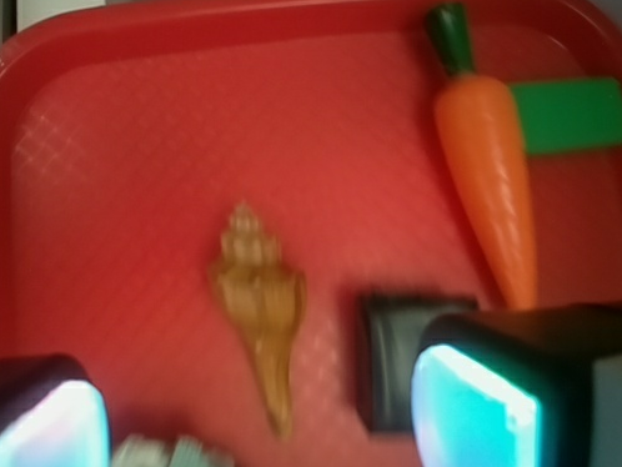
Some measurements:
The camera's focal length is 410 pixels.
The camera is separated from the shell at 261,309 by 134 millimetres.
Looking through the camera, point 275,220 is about 161 millimetres away.
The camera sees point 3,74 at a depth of 144 millimetres.
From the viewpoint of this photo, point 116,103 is 157 millimetres away.
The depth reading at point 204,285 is 155 millimetres.
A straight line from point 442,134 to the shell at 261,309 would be 95 millimetres long.
